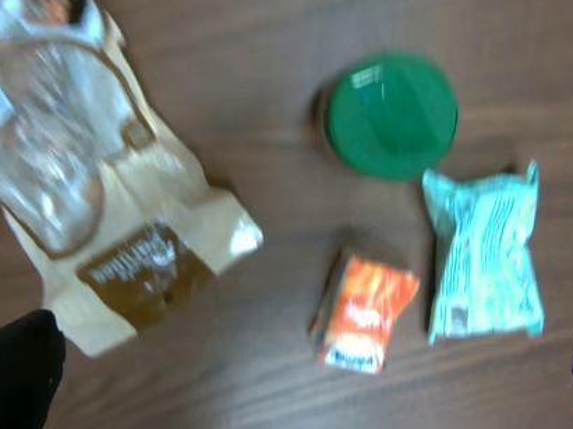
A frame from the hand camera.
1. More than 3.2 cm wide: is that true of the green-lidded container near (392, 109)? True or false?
true
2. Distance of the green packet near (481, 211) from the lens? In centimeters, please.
around 28.0 cm
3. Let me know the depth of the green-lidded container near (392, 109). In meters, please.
around 0.225 m
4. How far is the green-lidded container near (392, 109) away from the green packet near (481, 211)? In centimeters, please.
around 10.3 cm
